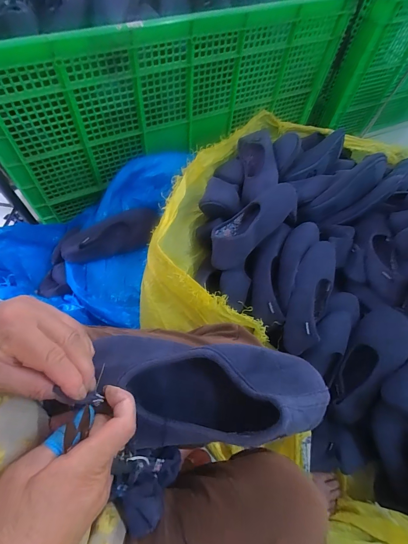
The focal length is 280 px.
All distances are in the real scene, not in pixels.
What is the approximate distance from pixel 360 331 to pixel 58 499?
2.036 feet

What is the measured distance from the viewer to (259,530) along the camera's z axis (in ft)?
0.825

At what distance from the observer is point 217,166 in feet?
2.639

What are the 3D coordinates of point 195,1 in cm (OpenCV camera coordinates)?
(-2.3, -74.1, 77.3)

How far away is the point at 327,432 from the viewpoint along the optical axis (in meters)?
0.617

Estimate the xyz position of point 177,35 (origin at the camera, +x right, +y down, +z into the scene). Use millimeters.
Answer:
(-61, -533, 637)

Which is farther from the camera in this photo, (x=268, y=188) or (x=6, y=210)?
(x=6, y=210)

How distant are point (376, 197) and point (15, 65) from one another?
0.841 m

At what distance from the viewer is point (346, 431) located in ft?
2.048

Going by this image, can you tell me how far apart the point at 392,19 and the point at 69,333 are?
129.4cm

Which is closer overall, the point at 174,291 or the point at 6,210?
the point at 174,291

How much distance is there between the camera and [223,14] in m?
0.626

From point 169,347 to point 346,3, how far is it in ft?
3.249

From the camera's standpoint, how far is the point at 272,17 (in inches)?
27.32

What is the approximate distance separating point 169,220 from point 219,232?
0.138m

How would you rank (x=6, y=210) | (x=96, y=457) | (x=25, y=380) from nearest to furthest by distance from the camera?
1. (x=96, y=457)
2. (x=25, y=380)
3. (x=6, y=210)

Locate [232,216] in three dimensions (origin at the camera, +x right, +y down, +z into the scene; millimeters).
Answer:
(68, -131, 667)

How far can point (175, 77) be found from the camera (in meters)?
0.728

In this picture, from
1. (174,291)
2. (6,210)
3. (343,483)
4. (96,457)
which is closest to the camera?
(96,457)

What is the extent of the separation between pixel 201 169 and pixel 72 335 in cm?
58.8

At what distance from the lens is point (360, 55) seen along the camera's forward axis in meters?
1.019

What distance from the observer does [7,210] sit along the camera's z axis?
974 millimetres

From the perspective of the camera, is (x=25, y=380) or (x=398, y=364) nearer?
(x=25, y=380)
